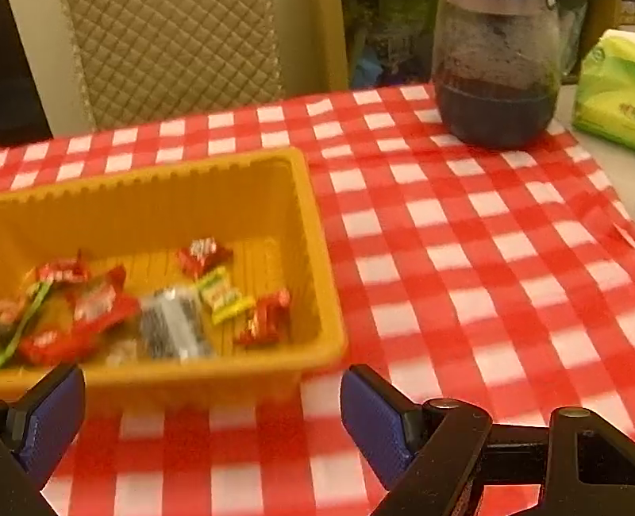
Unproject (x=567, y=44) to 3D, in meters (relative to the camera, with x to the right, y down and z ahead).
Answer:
(0.572, -0.458, 1.180)

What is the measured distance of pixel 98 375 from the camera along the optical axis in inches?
11.39

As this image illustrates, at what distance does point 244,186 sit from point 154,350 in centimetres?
15.2

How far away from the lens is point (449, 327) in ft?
1.276

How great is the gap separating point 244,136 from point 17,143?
2173 mm

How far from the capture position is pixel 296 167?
17.03 inches

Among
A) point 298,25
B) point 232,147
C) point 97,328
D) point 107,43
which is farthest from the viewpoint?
point 298,25

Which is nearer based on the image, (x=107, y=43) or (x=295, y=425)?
(x=295, y=425)

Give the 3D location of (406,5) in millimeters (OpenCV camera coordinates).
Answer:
(234, -607, 1353)

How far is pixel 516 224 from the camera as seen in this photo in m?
0.466

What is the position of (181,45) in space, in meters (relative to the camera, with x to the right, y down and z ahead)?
(-0.271, -0.438, 1.146)

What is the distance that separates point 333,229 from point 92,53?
88.5 cm

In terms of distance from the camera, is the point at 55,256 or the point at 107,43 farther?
the point at 107,43

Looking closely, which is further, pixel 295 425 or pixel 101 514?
pixel 295 425

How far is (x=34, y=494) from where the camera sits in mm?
64

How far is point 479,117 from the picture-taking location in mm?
533

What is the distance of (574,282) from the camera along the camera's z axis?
0.407 metres

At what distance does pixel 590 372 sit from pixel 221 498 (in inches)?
9.35

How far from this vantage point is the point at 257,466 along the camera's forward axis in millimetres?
320

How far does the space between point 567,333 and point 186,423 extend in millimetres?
253

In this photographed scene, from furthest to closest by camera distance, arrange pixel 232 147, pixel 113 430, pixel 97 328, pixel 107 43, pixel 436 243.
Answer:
pixel 107 43
pixel 232 147
pixel 436 243
pixel 97 328
pixel 113 430

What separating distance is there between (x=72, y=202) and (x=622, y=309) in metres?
0.426

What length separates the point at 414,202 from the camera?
497 mm
